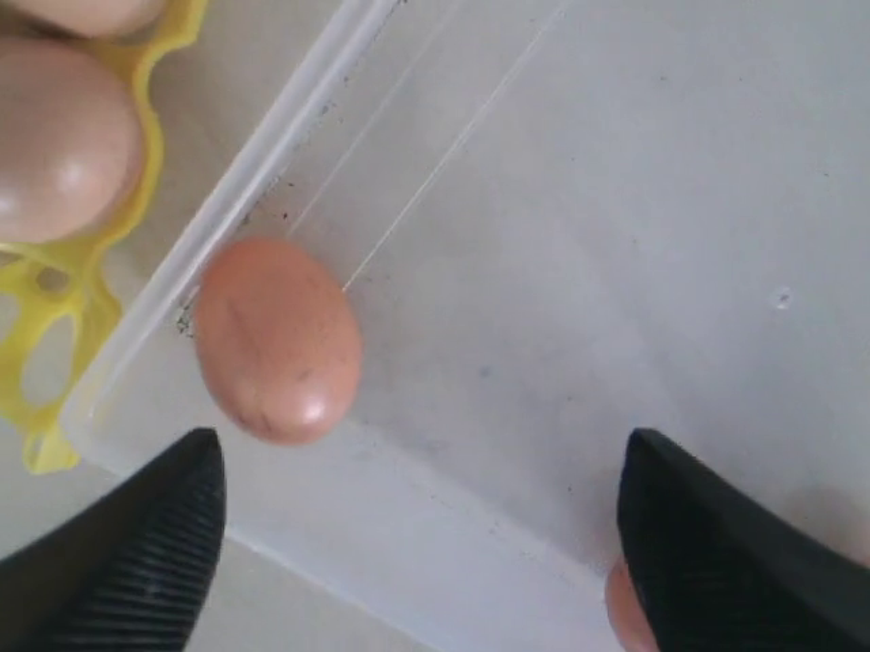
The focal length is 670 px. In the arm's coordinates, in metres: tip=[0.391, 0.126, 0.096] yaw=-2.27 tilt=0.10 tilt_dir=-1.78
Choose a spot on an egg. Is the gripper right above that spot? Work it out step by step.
Egg: at (61, 155)
Going straight down, the gripper lands at: (399, 301)
Gap right in the picture ≈ -0.071 m
Gap up in the picture ≈ 0.050 m
Picture right, in the arm's axes = (cos(yaw), sin(yaw)) = (cos(-2.27), sin(-2.27)) = (-0.644, -0.765)
Picture up, in the arm's axes = (-sin(yaw), cos(yaw)) = (0.765, -0.644)
Move = gap right · picture right + gap up · picture up = -0.071 · (-0.644, -0.765) + 0.050 · (0.765, -0.644) = (0.084, 0.022) m
New position = tip + move = (0.391, 0.126) + (0.084, 0.022) = (0.475, 0.148) m
Length of the move = √(0.084² + 0.022²) = 0.087 m
Lined up (within 0.02 m)? 0.087 ≥ 0.02, so no
